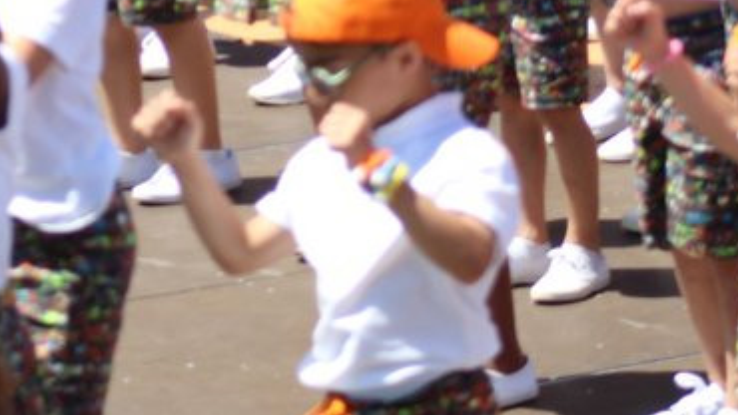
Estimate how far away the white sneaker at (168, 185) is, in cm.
878.9
